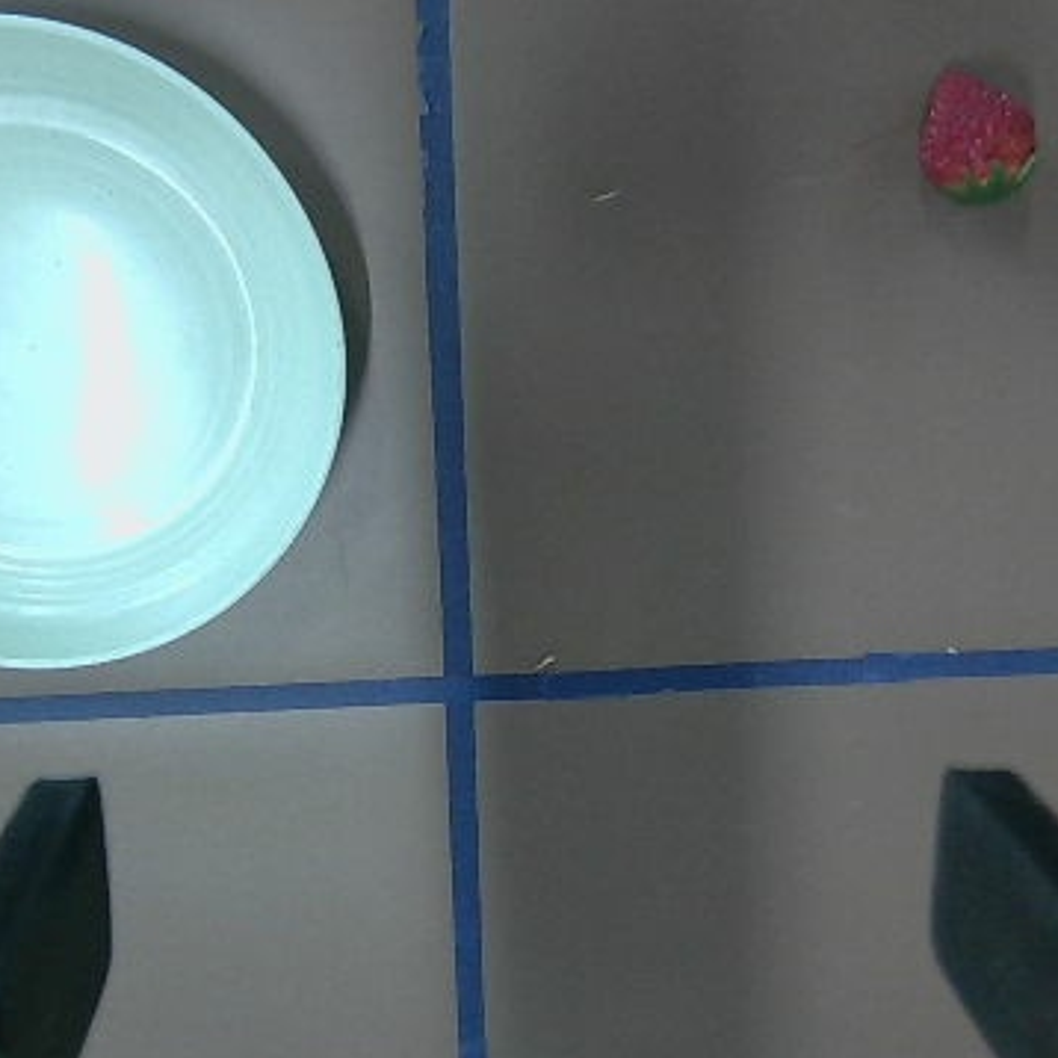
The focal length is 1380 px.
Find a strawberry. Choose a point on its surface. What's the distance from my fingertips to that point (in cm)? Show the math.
Where the fingertips would meet: pixel (519, 800), depth ≈ 15.9 cm
Strawberry: pixel (976, 131), depth ≈ 39.3 cm
Forward = object depth - fingertip depth = 39.3 - 15.9 = 23.4 cm
Right of the fingertips ≈ 14.7 cm
Down from the fingertips ≈ -13.4 cm
Distance = √(forward² + right² + down²) = √(23.4² + 14.7² + (-13.4)²) = 30.7 cm
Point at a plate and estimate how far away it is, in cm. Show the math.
Position in the image: (13, 329)
Opposite edges: (10, 16), (10, 663)
Apparent span = 663 - 16 = 647 px
Actual span ≈ 20.0 cm
Depth = focal length × actual span / apparent span = 1380 × 20.0 / 647 = 42.7 cm
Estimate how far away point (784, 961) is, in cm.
50.6
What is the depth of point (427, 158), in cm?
41.8
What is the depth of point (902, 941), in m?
0.503
